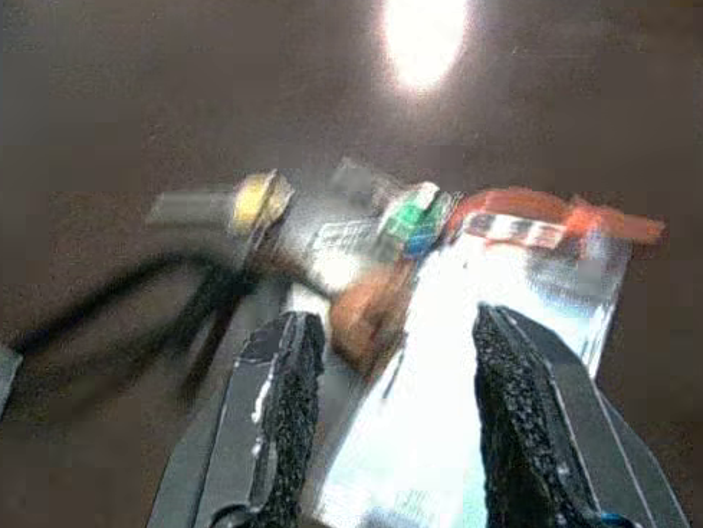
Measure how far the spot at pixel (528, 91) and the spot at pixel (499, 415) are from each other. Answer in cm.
About 17.5 centimetres
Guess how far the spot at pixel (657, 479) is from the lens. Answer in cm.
About 6.9 centimetres
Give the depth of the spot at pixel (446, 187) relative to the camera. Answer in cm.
About 20.0 centimetres
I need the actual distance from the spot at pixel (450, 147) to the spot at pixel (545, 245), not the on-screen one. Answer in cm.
About 5.2 centimetres
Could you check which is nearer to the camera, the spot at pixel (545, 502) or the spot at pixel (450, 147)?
The spot at pixel (545, 502)
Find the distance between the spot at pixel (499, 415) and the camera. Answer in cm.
About 9.1 centimetres
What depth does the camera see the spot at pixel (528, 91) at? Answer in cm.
About 23.3 centimetres
